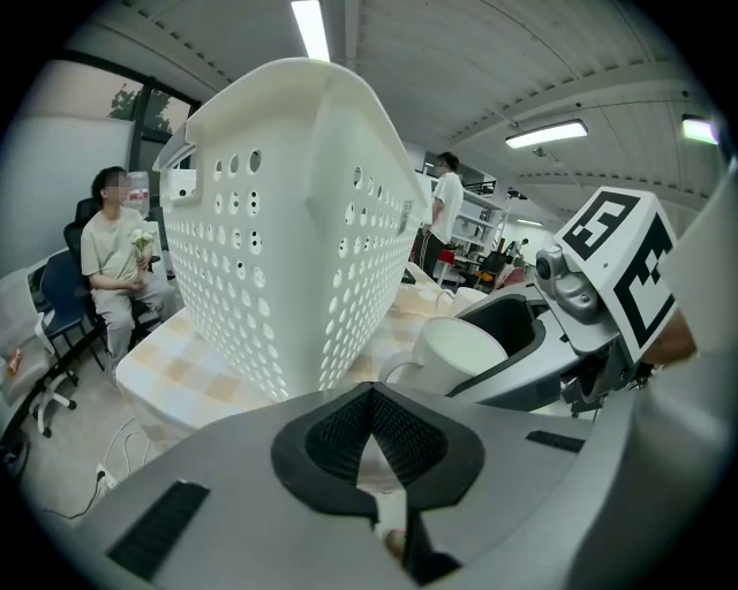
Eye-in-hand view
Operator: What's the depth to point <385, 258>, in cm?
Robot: 16.5 centimetres
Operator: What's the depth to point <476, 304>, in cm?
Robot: 18.0 centimetres
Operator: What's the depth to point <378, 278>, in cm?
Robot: 17.0 centimetres
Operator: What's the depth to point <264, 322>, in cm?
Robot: 8.4 centimetres
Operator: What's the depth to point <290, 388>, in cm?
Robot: 10.9 centimetres
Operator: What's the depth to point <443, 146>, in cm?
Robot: 260.9 centimetres
